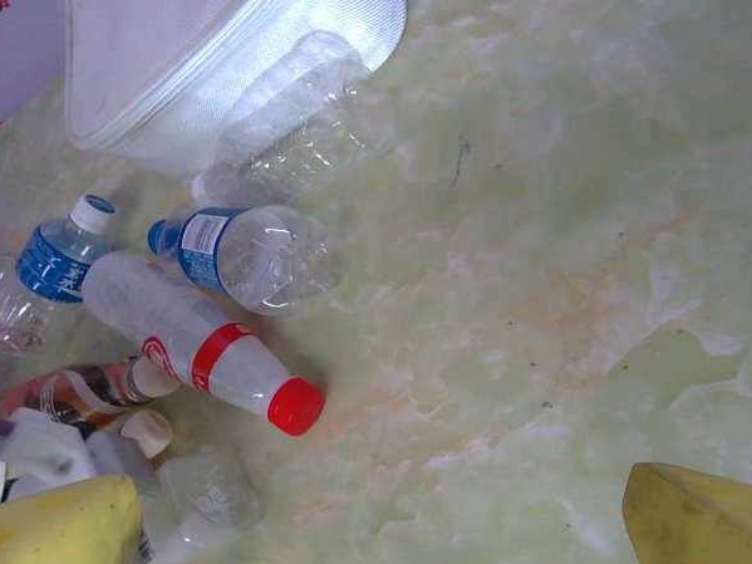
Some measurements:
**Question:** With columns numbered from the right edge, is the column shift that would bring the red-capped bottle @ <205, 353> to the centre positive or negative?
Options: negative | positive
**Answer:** negative

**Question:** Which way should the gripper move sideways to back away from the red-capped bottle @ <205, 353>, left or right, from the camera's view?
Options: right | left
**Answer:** right

